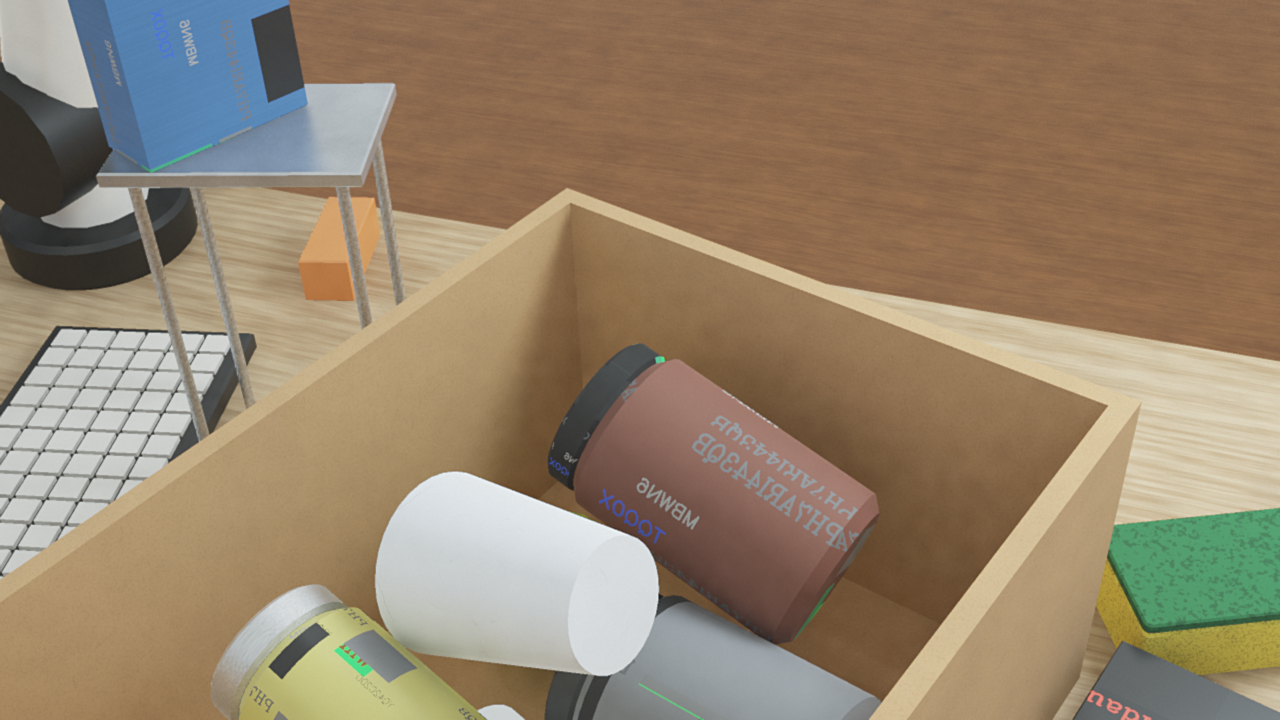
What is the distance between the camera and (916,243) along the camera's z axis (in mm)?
2278

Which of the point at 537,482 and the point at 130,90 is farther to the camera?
the point at 537,482

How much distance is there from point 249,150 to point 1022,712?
0.433m

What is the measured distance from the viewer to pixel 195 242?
3.396 feet

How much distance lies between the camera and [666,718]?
0.592 metres

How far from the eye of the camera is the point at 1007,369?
24.54 inches

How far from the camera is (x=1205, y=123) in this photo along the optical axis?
2543mm

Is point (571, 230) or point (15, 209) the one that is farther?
point (15, 209)

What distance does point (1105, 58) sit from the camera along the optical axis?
2.746 m

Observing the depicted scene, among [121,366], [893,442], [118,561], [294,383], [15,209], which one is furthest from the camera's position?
[15,209]

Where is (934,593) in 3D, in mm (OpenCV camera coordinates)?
(143, 114, 723)

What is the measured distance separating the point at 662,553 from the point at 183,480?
20.1cm

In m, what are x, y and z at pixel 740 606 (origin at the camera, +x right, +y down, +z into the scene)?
(0.043, 0.104, 0.628)

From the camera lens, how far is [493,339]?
0.725m

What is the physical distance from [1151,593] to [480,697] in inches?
12.55

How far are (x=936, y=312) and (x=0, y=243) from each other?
0.647 meters

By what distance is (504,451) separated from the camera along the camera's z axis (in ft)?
2.521

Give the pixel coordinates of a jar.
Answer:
(712,490)
